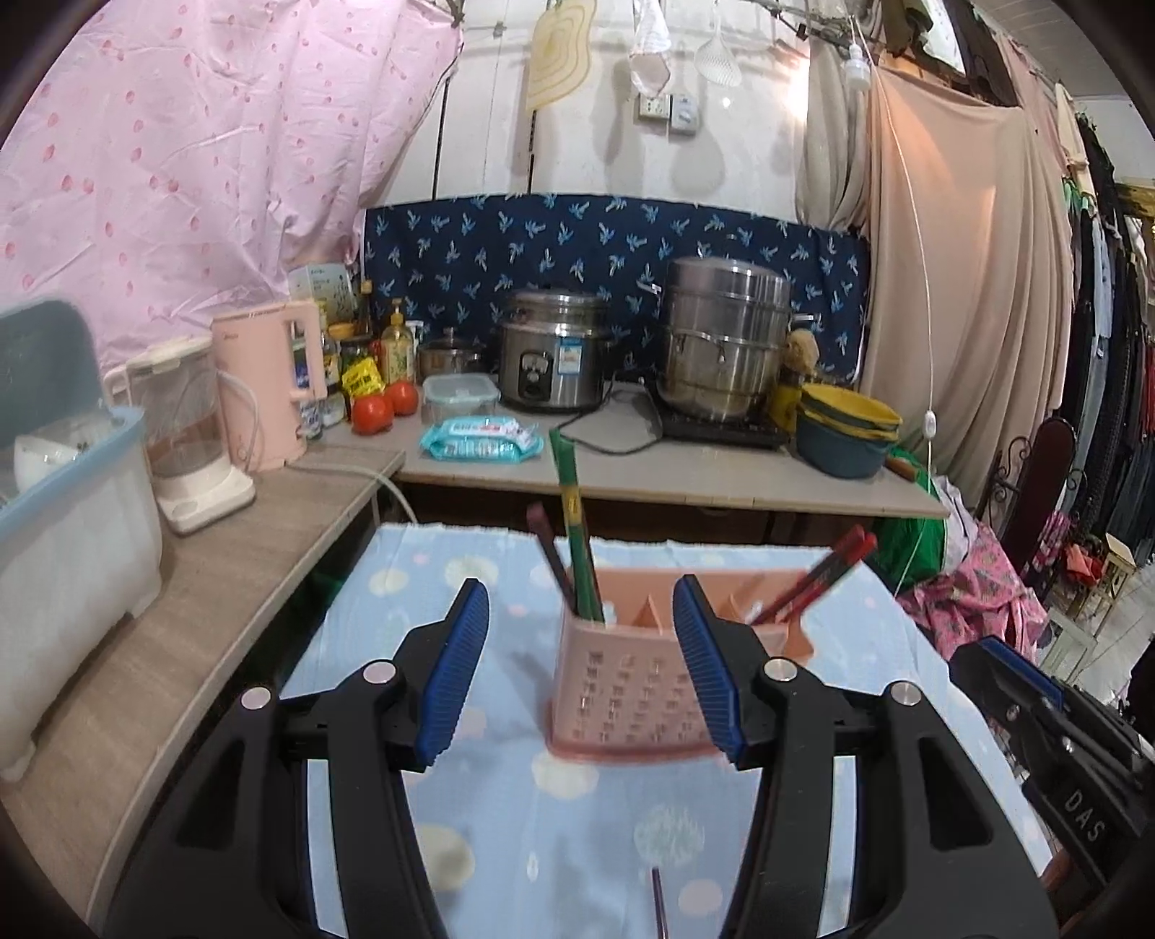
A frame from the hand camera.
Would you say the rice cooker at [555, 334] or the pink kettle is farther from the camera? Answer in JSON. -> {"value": "rice cooker"}
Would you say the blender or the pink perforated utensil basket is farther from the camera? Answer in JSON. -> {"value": "blender"}
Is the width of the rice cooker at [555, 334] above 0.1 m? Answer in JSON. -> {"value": true}
